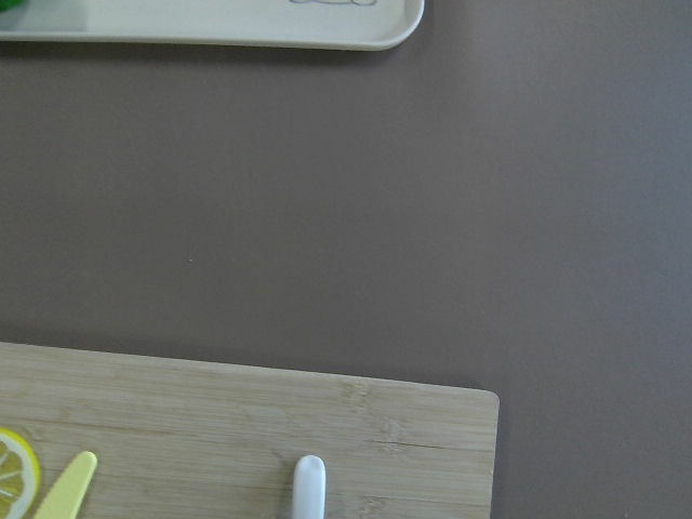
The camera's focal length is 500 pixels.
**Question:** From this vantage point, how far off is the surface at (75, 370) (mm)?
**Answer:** Depth: 274 mm.

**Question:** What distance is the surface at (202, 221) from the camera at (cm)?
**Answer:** Around 30.9 cm.

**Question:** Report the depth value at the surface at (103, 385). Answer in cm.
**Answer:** About 27.5 cm from the camera.

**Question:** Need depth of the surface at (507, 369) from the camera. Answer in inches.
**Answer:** 12.5 in, roughly.

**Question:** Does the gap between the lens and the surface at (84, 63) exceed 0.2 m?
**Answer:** Yep.

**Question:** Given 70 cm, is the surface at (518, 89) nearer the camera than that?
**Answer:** Yep.

